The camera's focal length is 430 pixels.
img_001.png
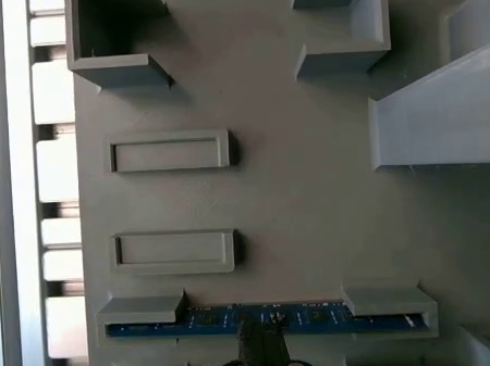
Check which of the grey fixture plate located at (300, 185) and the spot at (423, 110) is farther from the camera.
grey fixture plate located at (300, 185)
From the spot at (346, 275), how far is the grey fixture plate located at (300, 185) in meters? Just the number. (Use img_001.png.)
0.048
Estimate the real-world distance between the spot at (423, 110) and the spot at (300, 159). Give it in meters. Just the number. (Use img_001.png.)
0.071
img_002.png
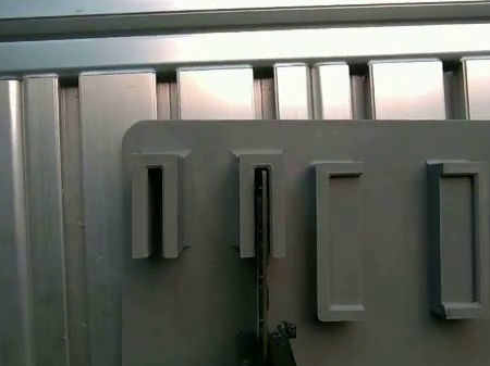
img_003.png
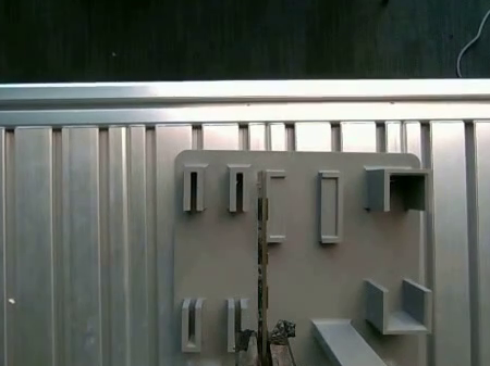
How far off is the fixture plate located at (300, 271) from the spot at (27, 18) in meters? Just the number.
1.136
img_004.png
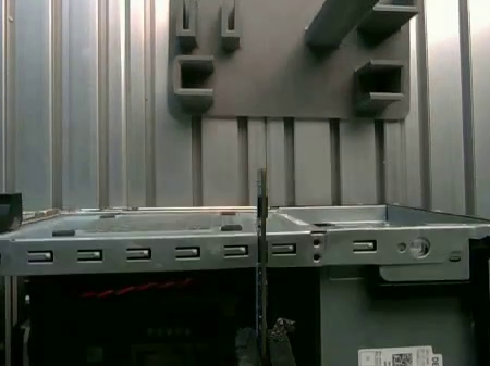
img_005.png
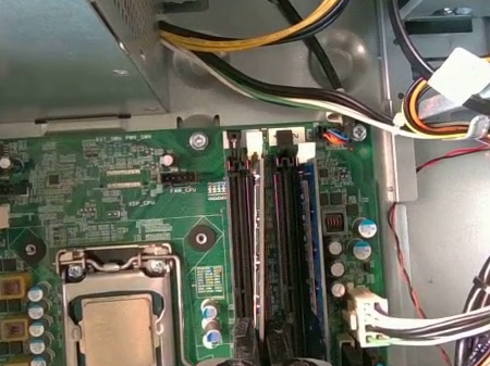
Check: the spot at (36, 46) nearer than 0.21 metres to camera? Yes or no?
yes
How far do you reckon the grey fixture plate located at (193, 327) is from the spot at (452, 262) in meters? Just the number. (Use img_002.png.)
0.102
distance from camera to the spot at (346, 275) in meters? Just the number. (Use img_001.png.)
0.206
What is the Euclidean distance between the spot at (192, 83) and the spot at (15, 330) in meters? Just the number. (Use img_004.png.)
0.221
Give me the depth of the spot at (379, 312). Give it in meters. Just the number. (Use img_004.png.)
0.218
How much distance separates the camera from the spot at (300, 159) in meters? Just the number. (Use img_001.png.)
0.204
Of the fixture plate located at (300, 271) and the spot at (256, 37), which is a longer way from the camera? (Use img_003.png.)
spot at (256, 37)
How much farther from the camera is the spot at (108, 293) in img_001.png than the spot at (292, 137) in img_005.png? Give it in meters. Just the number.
0.030
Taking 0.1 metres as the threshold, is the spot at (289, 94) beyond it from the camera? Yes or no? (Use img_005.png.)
yes
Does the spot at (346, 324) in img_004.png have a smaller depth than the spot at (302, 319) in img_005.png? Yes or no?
no
